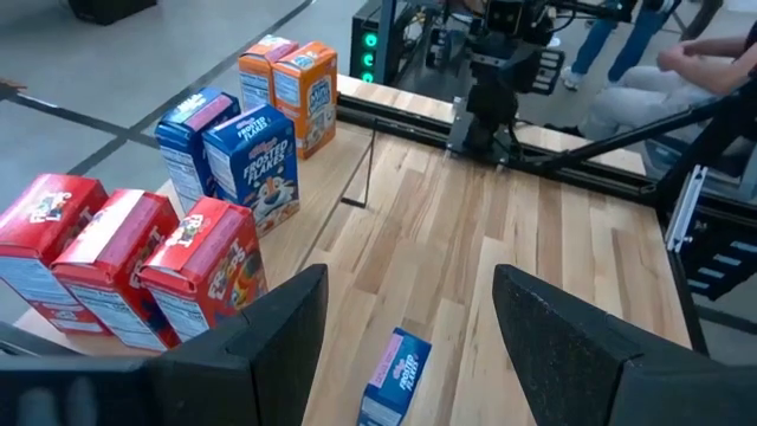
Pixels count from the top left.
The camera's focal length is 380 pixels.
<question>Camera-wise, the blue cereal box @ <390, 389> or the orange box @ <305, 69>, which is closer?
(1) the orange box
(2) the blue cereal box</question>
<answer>2</answer>
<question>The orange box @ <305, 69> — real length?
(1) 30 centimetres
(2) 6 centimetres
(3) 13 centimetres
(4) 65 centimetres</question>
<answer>3</answer>
